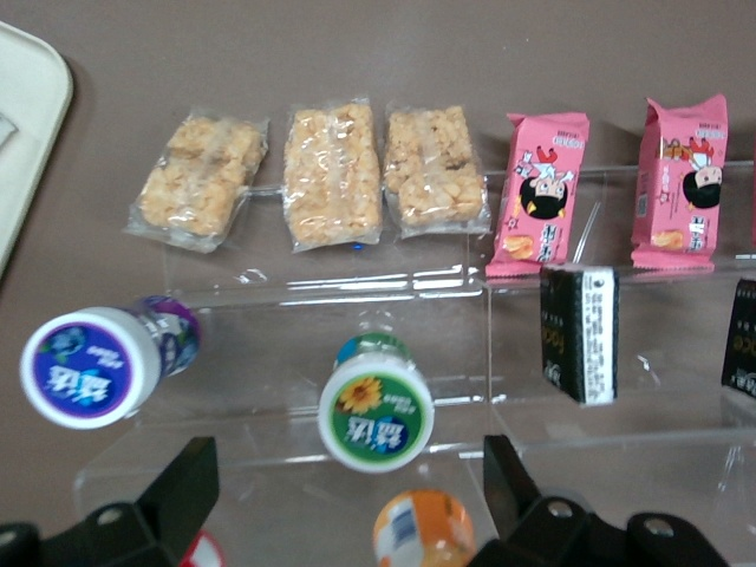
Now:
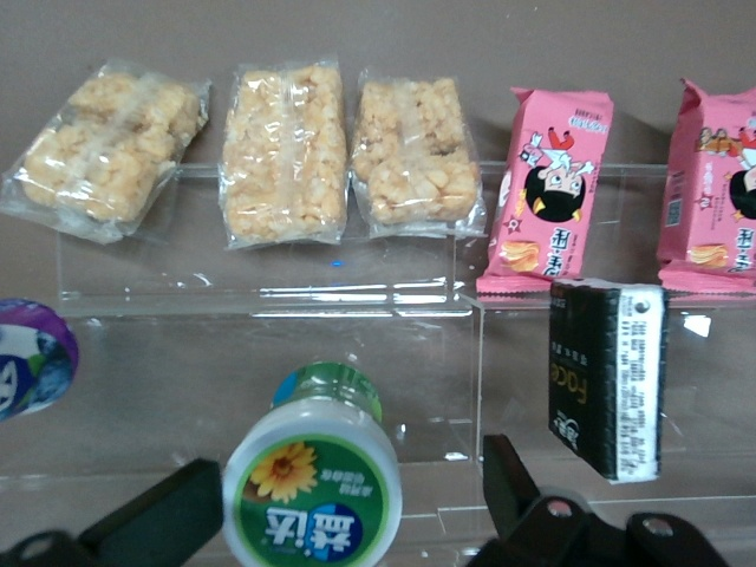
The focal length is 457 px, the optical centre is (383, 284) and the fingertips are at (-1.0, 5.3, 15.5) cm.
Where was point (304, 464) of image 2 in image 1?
[374, 390]
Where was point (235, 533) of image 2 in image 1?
[328, 432]
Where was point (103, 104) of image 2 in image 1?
[193, 146]
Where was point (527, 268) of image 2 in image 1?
[524, 256]
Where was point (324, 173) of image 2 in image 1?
[364, 190]
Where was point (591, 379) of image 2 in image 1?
[566, 335]
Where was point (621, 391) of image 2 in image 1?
[587, 342]
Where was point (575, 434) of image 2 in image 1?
[558, 374]
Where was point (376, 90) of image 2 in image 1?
[400, 120]
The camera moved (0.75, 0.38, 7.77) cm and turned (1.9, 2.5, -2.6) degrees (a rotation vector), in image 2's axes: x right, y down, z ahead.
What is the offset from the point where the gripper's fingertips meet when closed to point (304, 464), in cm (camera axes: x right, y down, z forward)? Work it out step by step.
Same point in image 1: (374, 390)
Lens distortion: small
Without the rotation = (374, 390) rotated by (-1.9, -2.5, 2.6) degrees = (349, 405)
Disparity in y = 405 − 464 = -59 px
Pixels from centre = 405 − 284 = 121 px
Depth = (focal length × move down − pixels from centre × move ahead) ÷ disparity = (457 × 0.38 − 121 × 7.77) ÷ (-59) = (173.66 − 940.17) ÷ (-59) = -766.51 ÷ (-59) = 13.0 cm
Right of the camera = (x − centre x) × depth ÷ focal length = (304 − 383) × 13.0 ÷ 457 = -2.2 cm
Down from the camera = (y − centre y) × depth ÷ focal length = (464 − 284) × 13.0 ÷ 457 = 5.1 cm
From the fingertips = (right, down, depth) − fingertips = (-2.2, 5.1, 13.0) − (-1.0, 5.3, 15.5) = (-1.2, -0.2, -2.5) cm
Is that point where the fingertips would close? yes
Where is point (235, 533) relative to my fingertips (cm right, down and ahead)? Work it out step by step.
Same point in image 1: (328, 432)
Lens distortion: small
Without the rotation = (328, 432) rotated by (-1.9, -2.5, 2.6) degrees = (300, 447)
Disparity in y = 447 − 533 = -86 px
Pixels from centre = 447 − 284 = 163 px
Depth = (focal length × move down − pixels from centre × move ahead) ÷ disparity = (457 × 0.38 − 163 × 7.77) ÷ (-86) = (173.66 − 1266.51) ÷ (-86) = -1092.85 ÷ (-86) = 12.7 cm
Right of the camera = (x − centre x) × depth ÷ focal length = (235 − 383) × 12.7 ÷ 457 = -4.1 cm
Down from the camera = (y − centre y) × depth ÷ focal length = (533 − 284) × 12.7 ÷ 457 = 6.9 cm
From the fingertips = (right, down, depth) − fingertips = (-4.1, 6.9, 12.7) − (-1.0, 5.3, 15.5) = (-3.1, 1.6, -2.8) cm
Is that point where the fingertips would close? maybe
